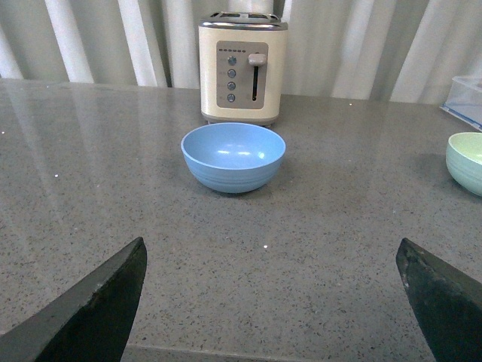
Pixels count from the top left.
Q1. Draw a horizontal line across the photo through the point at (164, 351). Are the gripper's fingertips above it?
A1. Yes.

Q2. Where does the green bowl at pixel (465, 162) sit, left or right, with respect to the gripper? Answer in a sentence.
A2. Relative to the end effector, the green bowl at pixel (465, 162) falls on the right.

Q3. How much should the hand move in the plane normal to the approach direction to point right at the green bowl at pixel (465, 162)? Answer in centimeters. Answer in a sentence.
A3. The in-plane displacement from the gripper axis to the green bowl at pixel (465, 162) amounts to 27.8 cm right and 9.5 cm down.

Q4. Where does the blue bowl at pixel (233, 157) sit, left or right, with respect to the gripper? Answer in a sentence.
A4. Relative to the end effector, the blue bowl at pixel (233, 157) falls on the left.

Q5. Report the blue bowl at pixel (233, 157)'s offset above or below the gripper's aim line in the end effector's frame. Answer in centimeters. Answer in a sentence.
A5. For the arm to point straight at the blue bowl at pixel (233, 157), its up/down shift in the gripper's own frame is 11.8 cm down.

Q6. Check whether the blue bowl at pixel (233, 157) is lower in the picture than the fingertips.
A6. No.

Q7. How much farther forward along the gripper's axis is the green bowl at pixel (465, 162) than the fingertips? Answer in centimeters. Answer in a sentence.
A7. Measured along the approach axis, the fingertips are short of the green bowl at pixel (465, 162) by 26.5 cm.

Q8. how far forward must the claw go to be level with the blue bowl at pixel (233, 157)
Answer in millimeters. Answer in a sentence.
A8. Along where the gripper points, the separation between its tips and the blue bowl at pixel (233, 157) is 333 mm.

